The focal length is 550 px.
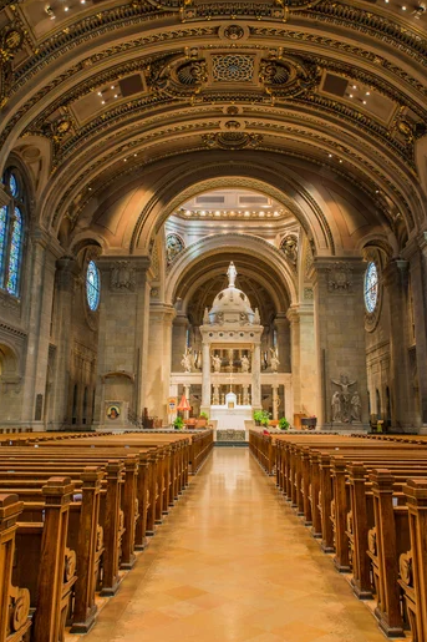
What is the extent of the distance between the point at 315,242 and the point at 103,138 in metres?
11.3

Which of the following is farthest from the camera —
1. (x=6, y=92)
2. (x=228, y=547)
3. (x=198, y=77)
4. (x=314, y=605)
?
(x=198, y=77)

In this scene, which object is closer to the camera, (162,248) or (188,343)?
(162,248)

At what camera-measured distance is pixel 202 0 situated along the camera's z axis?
53.3 ft

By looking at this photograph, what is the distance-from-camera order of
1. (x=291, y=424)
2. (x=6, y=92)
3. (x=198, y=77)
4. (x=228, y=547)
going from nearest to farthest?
(x=228, y=547) → (x=6, y=92) → (x=198, y=77) → (x=291, y=424)

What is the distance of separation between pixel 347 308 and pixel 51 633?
24.4m

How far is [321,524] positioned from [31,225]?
17.3 meters

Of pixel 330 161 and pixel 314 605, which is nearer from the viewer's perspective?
pixel 314 605

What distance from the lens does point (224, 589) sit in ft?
15.5

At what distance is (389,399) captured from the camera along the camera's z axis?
29.3 meters

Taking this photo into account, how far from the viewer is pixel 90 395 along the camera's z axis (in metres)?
33.2

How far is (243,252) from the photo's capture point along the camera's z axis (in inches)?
1661

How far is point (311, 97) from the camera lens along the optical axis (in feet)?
69.2

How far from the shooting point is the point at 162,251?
37.1 m

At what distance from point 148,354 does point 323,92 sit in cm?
1937

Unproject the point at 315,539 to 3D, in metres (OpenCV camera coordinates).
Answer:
(1.23, 2.62, 6.73)

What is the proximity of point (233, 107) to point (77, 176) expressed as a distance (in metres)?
7.02

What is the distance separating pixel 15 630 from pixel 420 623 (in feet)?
7.23

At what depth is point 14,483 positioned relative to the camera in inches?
165

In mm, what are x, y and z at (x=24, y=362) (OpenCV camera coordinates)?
(-6760, 1458, 19937)

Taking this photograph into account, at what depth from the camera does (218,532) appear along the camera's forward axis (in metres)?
7.05

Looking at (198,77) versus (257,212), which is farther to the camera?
(257,212)

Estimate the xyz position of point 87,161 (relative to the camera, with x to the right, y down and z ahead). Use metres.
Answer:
(-5.13, -6.51, 22.42)
